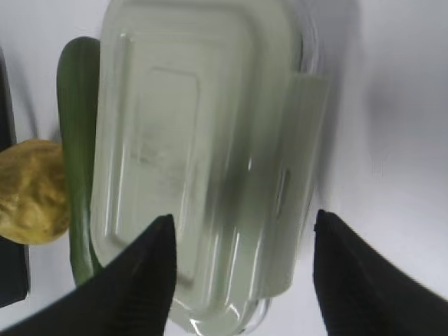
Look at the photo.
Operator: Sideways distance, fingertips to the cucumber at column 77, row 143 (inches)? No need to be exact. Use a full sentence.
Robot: With respect to the gripper tips, the lateral displacement of the cucumber at column 77, row 143 is 4 in to the left.
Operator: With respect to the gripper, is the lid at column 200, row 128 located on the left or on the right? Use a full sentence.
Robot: The side of the gripper that the lid at column 200, row 128 is on is the left.
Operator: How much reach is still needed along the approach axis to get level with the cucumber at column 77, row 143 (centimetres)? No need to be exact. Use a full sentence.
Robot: For the fingertips to be even with the cucumber at column 77, row 143, the arm must advance 11 cm.
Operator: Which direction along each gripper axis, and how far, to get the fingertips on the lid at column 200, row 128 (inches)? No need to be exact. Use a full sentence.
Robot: You'd move 1 in to the left, 1 in up and 1 in forward.
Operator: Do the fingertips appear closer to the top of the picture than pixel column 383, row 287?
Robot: Yes.
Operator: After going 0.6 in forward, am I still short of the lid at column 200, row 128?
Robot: yes
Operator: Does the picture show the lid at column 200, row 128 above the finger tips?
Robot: Yes.
